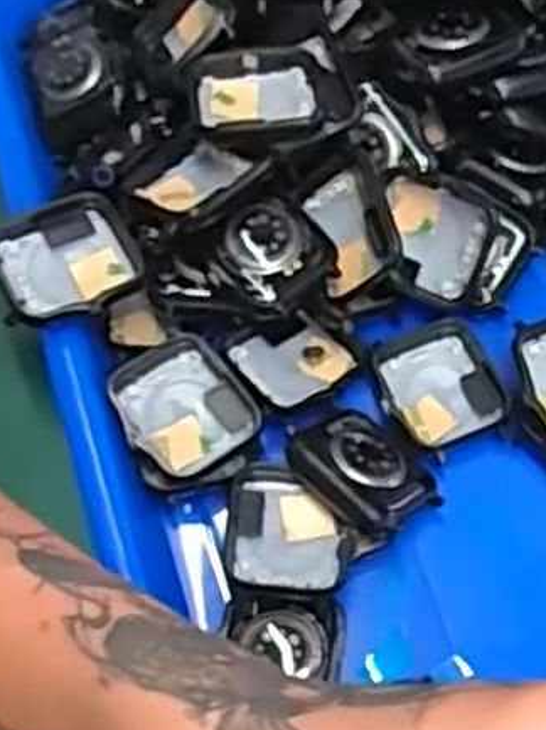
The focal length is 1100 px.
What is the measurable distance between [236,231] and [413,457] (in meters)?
0.091

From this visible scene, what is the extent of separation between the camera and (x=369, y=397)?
0.364 metres

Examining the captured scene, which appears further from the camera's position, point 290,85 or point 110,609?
point 290,85

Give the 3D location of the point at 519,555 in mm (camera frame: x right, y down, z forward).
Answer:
(80, 61, 348)

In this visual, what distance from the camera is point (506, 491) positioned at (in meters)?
0.354

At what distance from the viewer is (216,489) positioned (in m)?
0.355

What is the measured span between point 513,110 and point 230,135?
0.095 m

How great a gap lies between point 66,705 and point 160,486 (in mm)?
108

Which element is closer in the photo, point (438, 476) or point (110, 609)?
point (110, 609)

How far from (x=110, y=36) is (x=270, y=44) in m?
0.065

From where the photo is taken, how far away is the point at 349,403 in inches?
14.20

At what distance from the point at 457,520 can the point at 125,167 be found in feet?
0.509

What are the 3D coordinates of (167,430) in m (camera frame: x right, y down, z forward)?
(-0.033, 0.021, 0.352)

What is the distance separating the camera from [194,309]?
1.210ft

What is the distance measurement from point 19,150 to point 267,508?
0.180 metres

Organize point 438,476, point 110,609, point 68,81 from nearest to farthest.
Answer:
point 110,609
point 438,476
point 68,81

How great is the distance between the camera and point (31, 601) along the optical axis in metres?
0.258

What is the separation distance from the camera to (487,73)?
375 millimetres

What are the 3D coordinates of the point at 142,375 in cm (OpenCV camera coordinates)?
(-4.2, 0.4, 35.9)

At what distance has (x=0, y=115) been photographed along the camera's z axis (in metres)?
0.435

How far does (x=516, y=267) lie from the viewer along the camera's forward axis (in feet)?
1.242

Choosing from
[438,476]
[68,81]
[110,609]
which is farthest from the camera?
[68,81]
